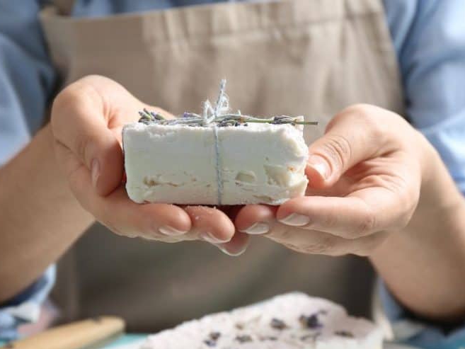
Q1. Along its longest axis, how long is the soap bar wrapped with string (cm)?
A1. I'd put the soap bar wrapped with string at 9.3 cm.

Q2. What is the distance between the camera and the soap bar wrapped with string (cm)?
A2. It's about 65.5 cm away.

Q3. What is the real-world size of the dried lavender sprig @ (217, 115) at its longest (cm)?
A3. My estimate is 9.2 cm.

